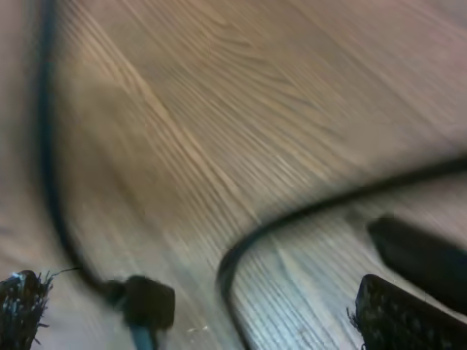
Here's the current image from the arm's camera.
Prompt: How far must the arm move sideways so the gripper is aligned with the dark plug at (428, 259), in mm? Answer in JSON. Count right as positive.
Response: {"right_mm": 182}

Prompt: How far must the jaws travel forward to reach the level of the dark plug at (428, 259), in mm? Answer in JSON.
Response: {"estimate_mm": 133}

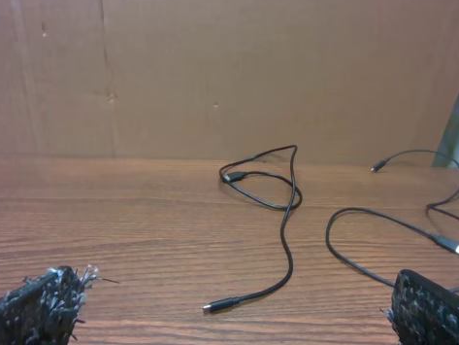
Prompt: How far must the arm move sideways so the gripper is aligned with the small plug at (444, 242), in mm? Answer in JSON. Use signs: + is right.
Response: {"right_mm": 274}

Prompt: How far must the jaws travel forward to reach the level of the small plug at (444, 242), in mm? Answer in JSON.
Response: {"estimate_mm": 273}

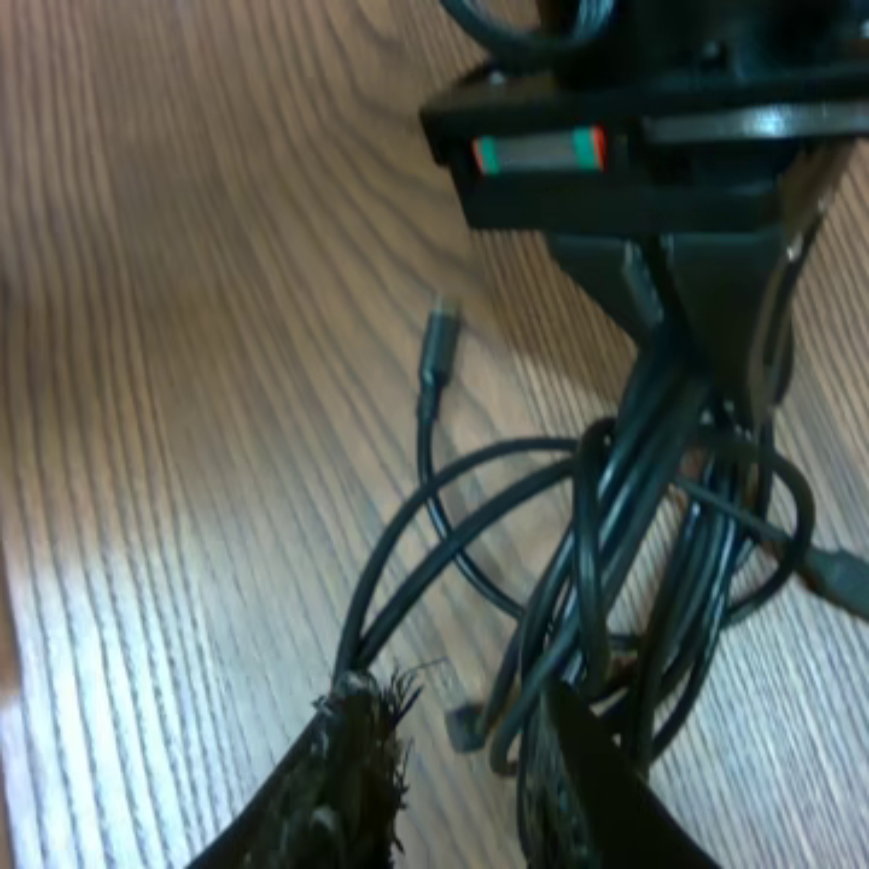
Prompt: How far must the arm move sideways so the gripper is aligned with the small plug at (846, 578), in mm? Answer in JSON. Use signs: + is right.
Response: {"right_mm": 109}

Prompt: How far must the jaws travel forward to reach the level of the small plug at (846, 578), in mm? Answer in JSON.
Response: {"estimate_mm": 121}

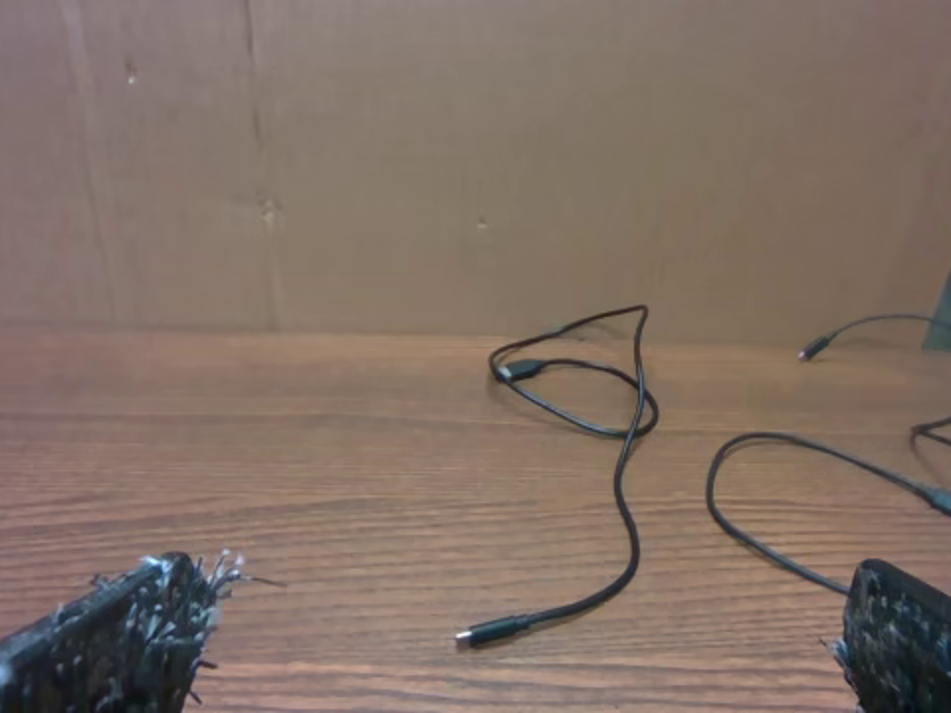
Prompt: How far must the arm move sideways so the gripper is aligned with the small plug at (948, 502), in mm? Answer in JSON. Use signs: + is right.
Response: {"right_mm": 273}

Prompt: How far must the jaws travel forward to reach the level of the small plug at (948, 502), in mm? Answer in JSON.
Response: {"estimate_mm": 275}

